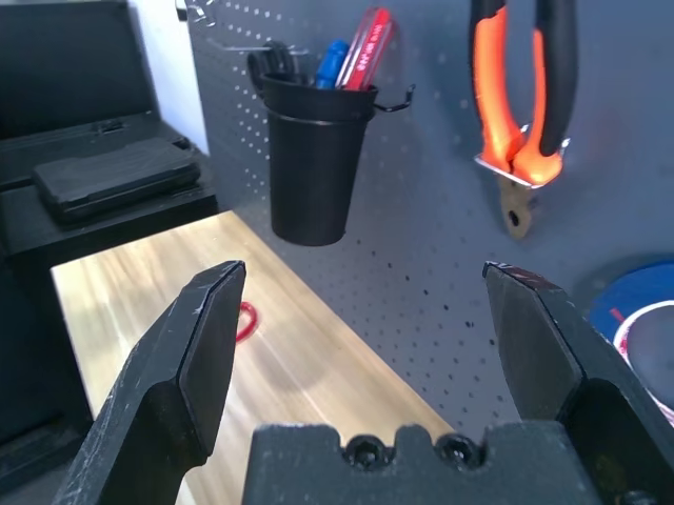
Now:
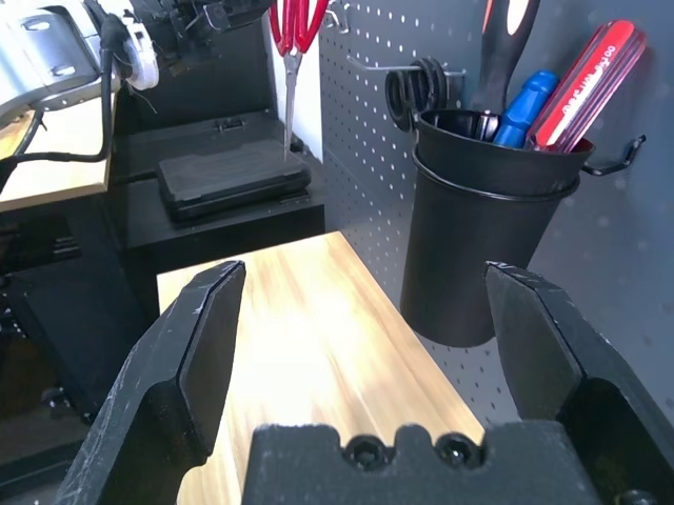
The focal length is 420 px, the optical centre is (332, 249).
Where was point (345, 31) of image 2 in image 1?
[212, 24]
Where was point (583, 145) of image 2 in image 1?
[371, 88]
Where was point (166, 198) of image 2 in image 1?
[49, 201]
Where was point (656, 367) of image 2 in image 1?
[447, 243]
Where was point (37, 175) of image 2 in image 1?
out of view
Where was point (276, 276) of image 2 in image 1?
[175, 256]
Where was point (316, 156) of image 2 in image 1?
[204, 152]
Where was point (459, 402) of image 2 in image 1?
[343, 327]
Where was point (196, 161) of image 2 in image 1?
[77, 163]
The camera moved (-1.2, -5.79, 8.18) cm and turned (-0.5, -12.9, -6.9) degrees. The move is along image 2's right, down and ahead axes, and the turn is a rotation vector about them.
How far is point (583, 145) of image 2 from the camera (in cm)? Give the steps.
Same point in image 1: (371, 88)
Lens distortion: small
Corrected for the turn = (371, 88) rotated by (0.5, 12.9, 6.9) degrees = (491, 87)
Disparity in x = 491 − 583 = -92 px
Pixels from centre = 491 − 332 = 159 px
Depth = (focal length × move right − pixels from centre × move ahead) / disparity = (420 × (-1.2) − 159 × 8.18) / (-92) = (-504 − 1300.62) / (-92) = -1804.62 / (-92) = 19.6 cm
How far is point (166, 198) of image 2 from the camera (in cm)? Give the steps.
Same point in image 1: (49, 201)
Lens distortion: small
Corrected for the turn = (49, 201) rotated by (0.5, 12.9, 6.9) degrees = (177, 178)
Disparity in y = 178 − 198 = -20 px
Pixels from centre = 178 − 249 = -71 px
Depth = (focal length × move down − pixels from centre × move ahead) / disparity = (420 × (-5.79) − (-71) × 8.18) / (-20) = (-2431.8 − (-580.78)) / (-20) = -1851.02 / (-20) = 92.6 cm
